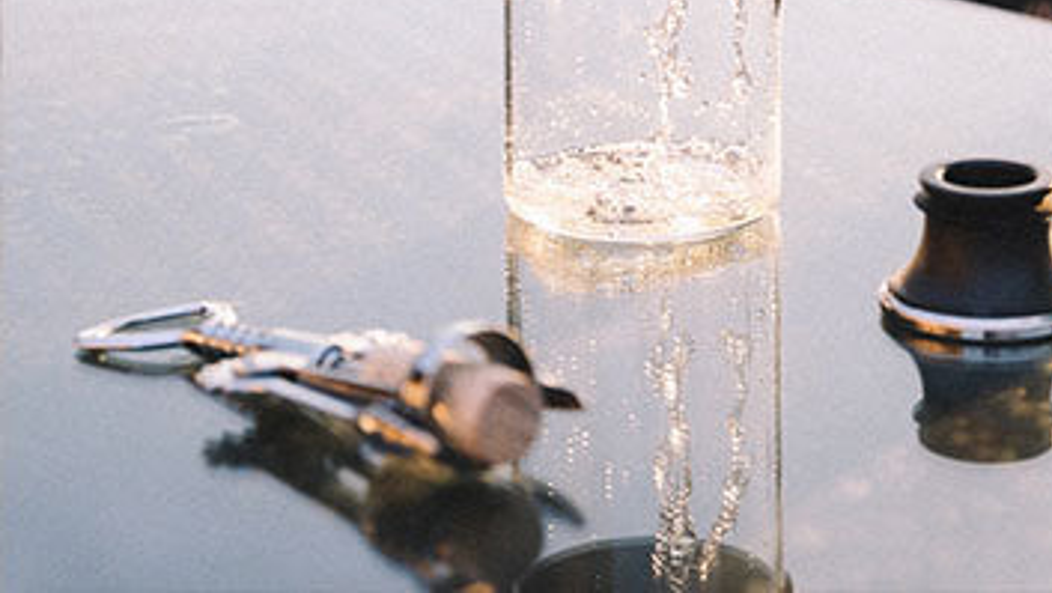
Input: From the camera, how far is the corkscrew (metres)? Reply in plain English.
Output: The corkscrew has a depth from the camera of 1.34 meters.
